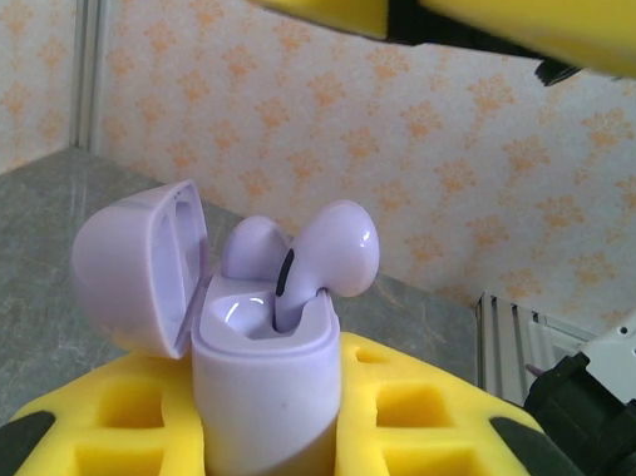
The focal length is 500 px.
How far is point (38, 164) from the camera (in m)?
0.778
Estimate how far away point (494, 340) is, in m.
0.639
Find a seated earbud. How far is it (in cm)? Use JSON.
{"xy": [257, 246], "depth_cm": 8.1}
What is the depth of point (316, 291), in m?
0.074
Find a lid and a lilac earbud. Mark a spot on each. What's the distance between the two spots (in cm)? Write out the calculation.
Lid: at (139, 252), depth ≈ 6.3 cm
Lilac earbud: at (333, 254), depth ≈ 7.3 cm
Difference in the image plane ≈ 2.6 cm
Depth difference = 7.3 - 6.3 = 1.0 cm
Straight-line distance = √(difference in the image plane² + depth difference²) = √(2.6² + 1.0²) = 2.8 cm
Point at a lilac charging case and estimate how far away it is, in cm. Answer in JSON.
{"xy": [148, 288], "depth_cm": 6.2}
